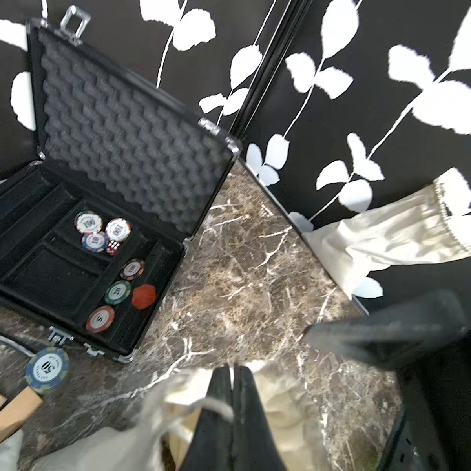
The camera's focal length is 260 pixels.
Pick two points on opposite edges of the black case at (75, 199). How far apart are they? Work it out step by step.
True size ≈ 32.0 cm
Opposite edges: (18, 311), (139, 77)
Apparent size = √((139 − 18)² + (311 − 77)²) = 263 px
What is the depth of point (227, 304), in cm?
49.8
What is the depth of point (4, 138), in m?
0.414
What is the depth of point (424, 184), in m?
0.538
